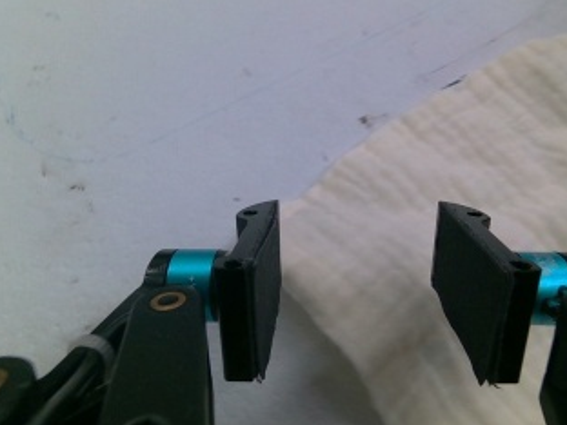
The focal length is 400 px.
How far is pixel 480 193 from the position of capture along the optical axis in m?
0.151

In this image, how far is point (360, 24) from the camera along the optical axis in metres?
0.200

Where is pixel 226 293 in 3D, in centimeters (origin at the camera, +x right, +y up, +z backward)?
(-1.0, -1.5, -7.5)

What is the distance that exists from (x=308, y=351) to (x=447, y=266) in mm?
54

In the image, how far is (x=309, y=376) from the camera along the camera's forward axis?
0.395ft

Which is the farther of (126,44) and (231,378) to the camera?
(126,44)

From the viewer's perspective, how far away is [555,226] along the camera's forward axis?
0.143m

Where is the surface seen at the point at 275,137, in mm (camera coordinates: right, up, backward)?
(-3, 31, -164)

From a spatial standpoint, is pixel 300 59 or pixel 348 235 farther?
pixel 300 59

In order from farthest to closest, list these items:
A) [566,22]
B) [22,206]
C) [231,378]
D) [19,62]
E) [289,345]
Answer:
[566,22], [19,62], [22,206], [289,345], [231,378]

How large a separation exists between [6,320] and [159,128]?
8.4cm

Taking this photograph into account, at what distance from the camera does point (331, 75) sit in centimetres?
18.2

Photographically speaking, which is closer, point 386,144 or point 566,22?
point 386,144

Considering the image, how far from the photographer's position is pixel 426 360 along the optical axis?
4.73 inches

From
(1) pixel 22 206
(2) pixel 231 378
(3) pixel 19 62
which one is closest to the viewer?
(2) pixel 231 378

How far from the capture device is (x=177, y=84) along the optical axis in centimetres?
17.7

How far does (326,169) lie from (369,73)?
60 mm

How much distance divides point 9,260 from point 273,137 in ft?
0.331

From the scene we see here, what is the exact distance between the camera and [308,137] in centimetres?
16.4

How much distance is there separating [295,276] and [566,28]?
0.699ft

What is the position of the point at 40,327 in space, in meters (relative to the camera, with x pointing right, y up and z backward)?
(-0.074, -0.035, -0.127)

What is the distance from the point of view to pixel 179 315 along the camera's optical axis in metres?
0.066
